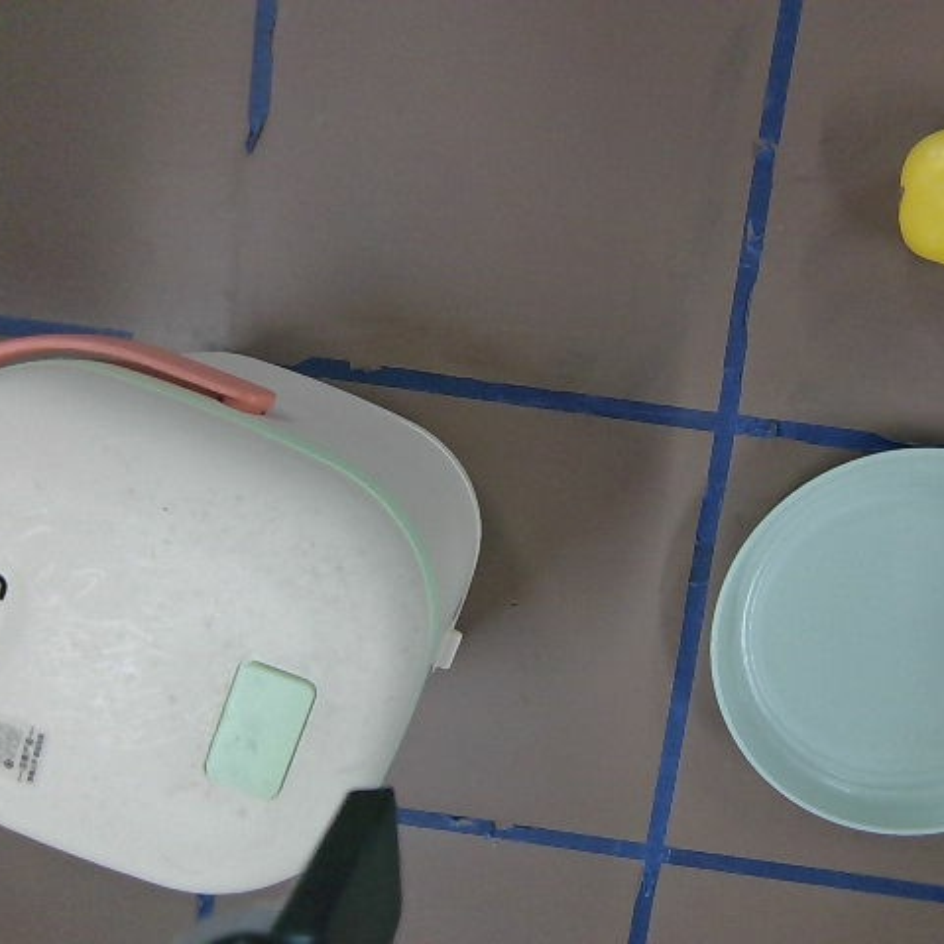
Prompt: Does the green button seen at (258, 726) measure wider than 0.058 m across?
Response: No

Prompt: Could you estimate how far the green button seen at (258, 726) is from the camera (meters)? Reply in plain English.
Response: The z-distance from the camera to the green button seen at (258, 726) is 0.292 m.

